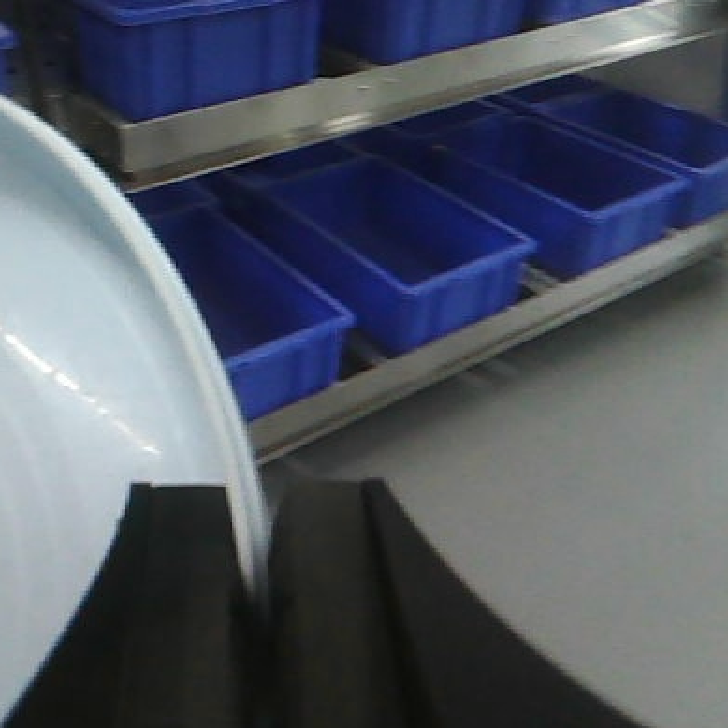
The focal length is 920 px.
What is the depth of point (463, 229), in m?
2.024
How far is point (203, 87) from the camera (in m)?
1.348
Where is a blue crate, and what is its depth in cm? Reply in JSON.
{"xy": [416, 10], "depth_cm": 154.9}
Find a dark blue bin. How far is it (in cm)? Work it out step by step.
Location: (163, 60)
Edges: (79, 55), (317, 46)
Apparent span = √((317 - 79)² + (55 - 46)²) = 238 px
Real span ≈ 36.3 cm
Depth = focal length · real span / apparent span = 920 · 36.3 / 238 = 140.3 cm
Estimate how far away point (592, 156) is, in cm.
239.9
